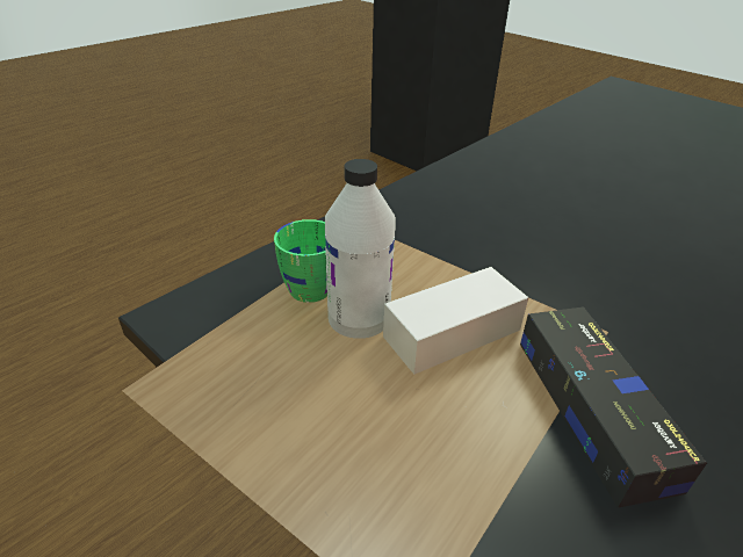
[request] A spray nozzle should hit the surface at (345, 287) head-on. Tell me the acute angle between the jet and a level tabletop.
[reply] 0°
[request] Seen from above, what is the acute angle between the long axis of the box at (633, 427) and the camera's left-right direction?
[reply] 78°
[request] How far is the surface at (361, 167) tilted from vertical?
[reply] 89°
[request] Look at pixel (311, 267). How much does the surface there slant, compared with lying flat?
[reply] 87°
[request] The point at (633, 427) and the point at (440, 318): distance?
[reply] 0.190 meters
